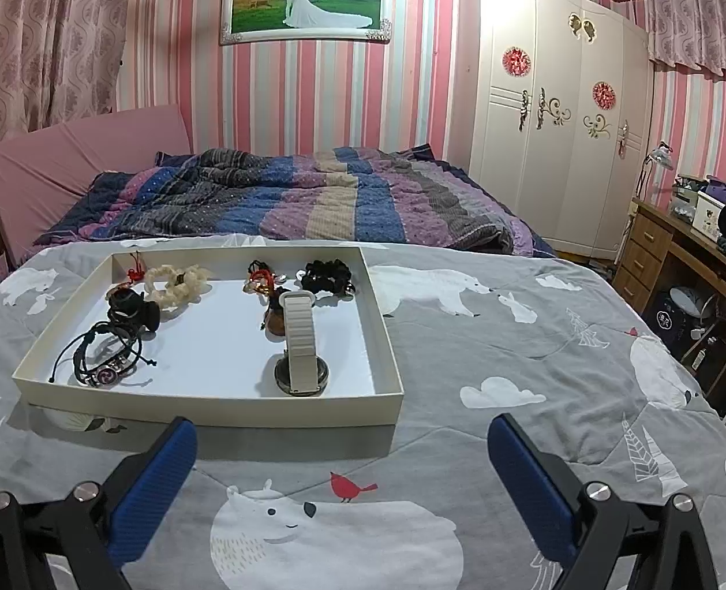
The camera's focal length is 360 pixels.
The distance from the surface at (553, 210) to the white tray at (223, 409) is 9.1 feet.
From the viewpoint of this photo, the surface at (441, 54) is 7.7 feet away.
The range from the camera to the white tray at (223, 409) is 0.7 feet.
Between the surface at (167, 191) and the surface at (516, 99), the one more in the foreground is the surface at (167, 191).
Between the surface at (553, 210) and the surface at (407, 521), the one lying at greater depth is the surface at (553, 210).
The estimated depth of the surface at (292, 331) from the camera is 0.8 feet.
The surface at (407, 521) and the surface at (441, 54) are 10.1 feet apart.
As the crow flies, the surface at (292, 331) to the surface at (167, 191) is 5.3 feet.
